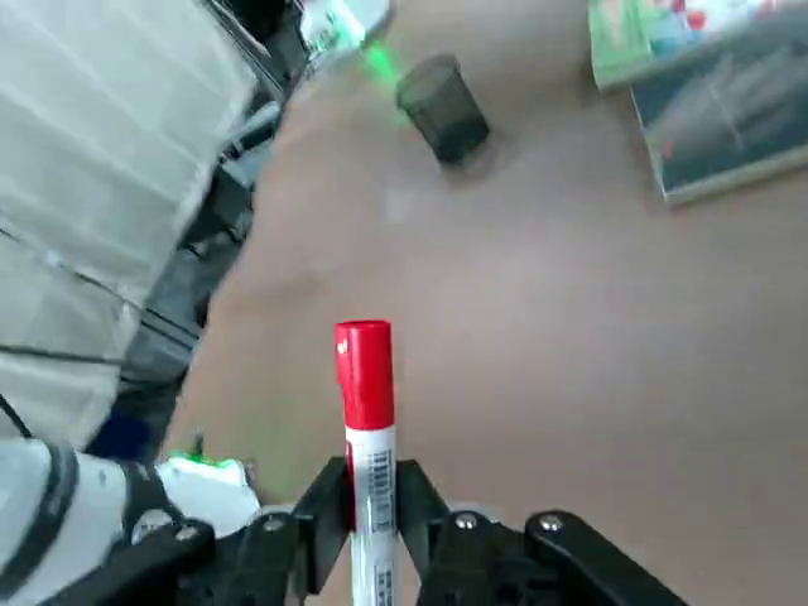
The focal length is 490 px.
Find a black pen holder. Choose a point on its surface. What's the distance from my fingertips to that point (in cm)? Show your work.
Where the fingertips would meet: pixel (378, 476), depth ≈ 15.6 cm
Black pen holder: pixel (442, 111), depth ≈ 59.1 cm
Ahead = object depth - fingertip depth = 59.1 - 15.6 = 43.5 cm
Right of the fingertips ≈ 5.3 cm
Down from the fingertips ≈ -28.9 cm
Total distance = √(ahead² + right² + down²) = √(43.5² + 5.3² + (-28.9)²) = 52.5 cm
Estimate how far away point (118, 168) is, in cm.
137.1
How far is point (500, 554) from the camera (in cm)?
9.9
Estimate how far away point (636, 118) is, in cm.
51.5
